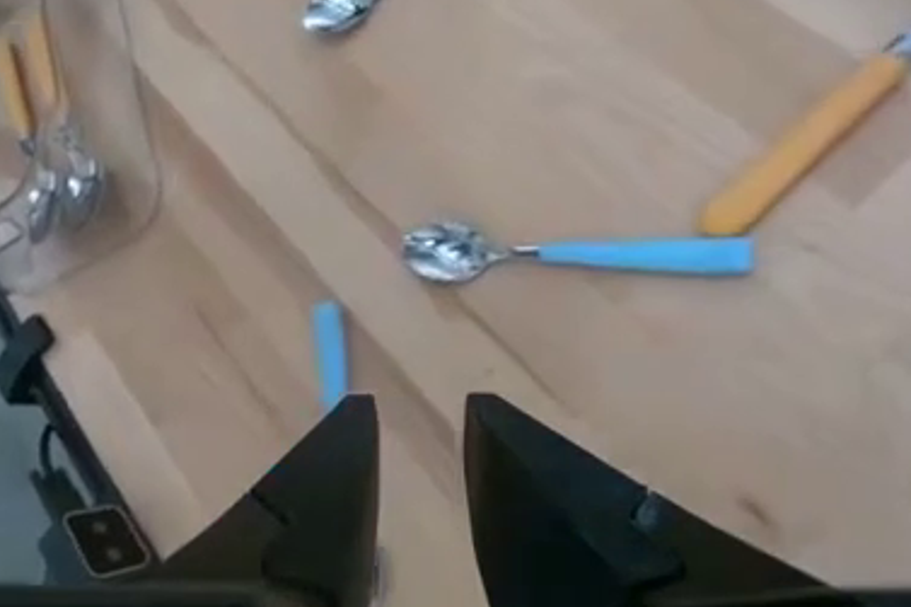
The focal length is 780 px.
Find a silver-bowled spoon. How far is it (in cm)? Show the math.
Pixel: (448, 252)
Edges: (404, 251), (752, 251)
Size in the image = 752 − 404 = 348 px
Physical size ≈ 15.6 cm
Distance from the camera = focal length × physical size ÷ size in the image = 780 × 15.6 ÷ 348 = 35.0 cm
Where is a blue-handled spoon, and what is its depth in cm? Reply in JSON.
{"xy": [341, 6], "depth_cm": 43.4}
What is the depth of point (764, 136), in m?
0.330
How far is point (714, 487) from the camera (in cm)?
32.0
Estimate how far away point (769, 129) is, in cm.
33.0
